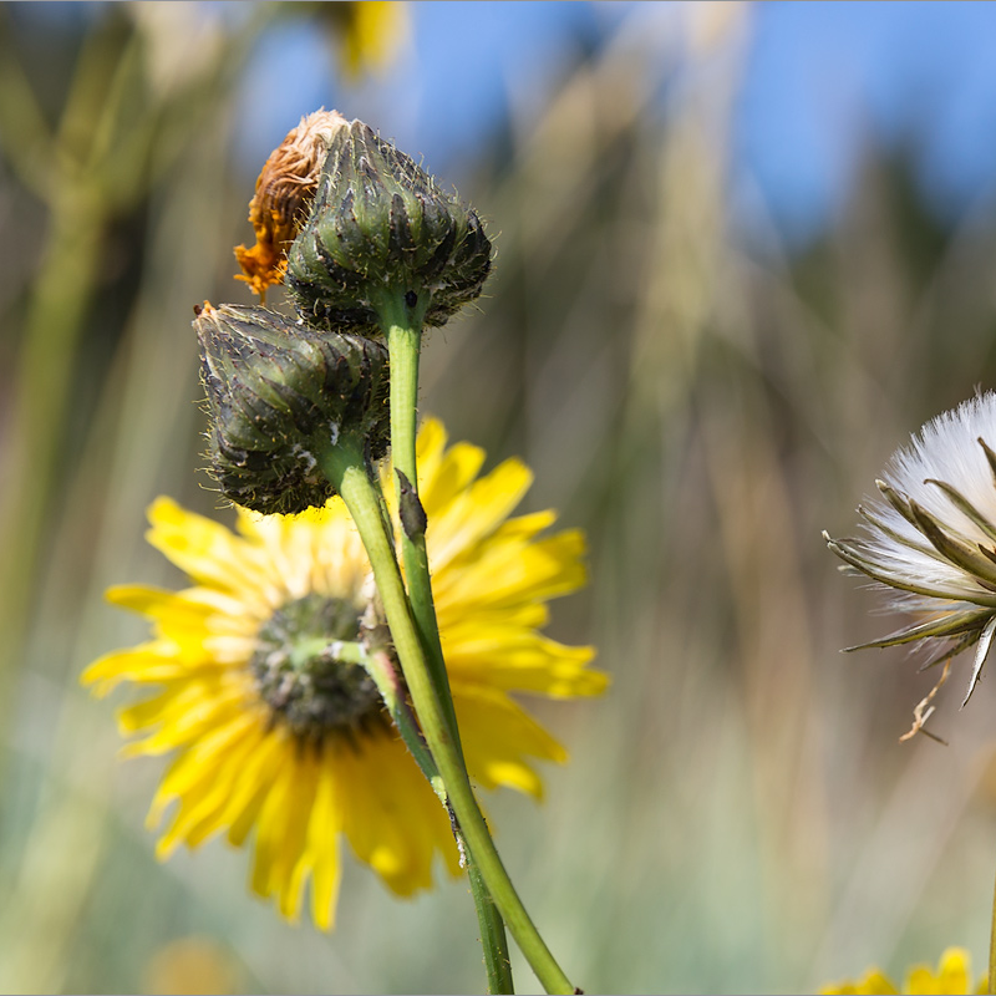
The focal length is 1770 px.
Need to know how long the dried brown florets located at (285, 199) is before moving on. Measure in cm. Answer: 1.5 cm
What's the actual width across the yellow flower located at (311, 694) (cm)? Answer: 4.2 cm
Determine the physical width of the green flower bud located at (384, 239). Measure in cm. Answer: 1.4 cm
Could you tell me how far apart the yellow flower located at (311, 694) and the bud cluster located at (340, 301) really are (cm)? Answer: 6.2 cm
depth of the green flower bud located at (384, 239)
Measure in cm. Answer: 12.6 cm
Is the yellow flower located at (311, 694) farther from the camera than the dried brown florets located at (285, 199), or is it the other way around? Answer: the yellow flower
